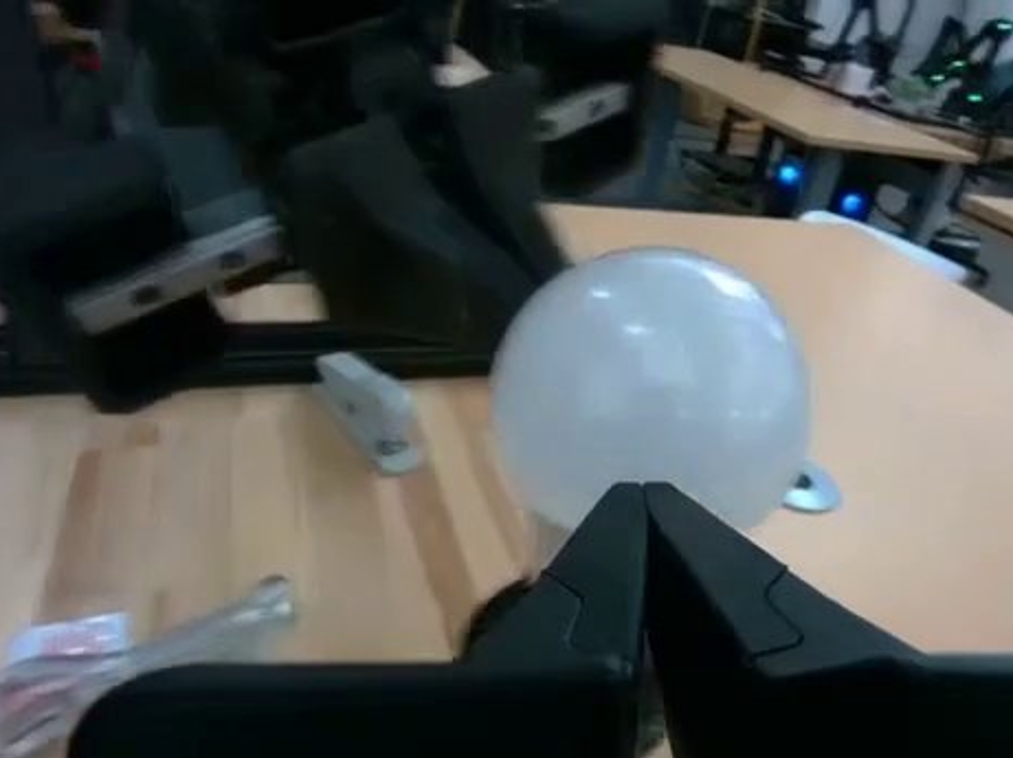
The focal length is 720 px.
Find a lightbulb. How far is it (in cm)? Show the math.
Pixel: (649, 376)
Edge pixels: (492, 393), (806, 386)
Span in the image = √((806 − 492)² + (393 − 386)²) = 314 px
Real span ≈ 5.7 cm
Depth = focal length × real span / span in the image = 720 × 5.7 / 314 = 13.1 cm
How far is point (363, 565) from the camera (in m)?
0.439
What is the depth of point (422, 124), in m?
0.183
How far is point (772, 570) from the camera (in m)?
0.076
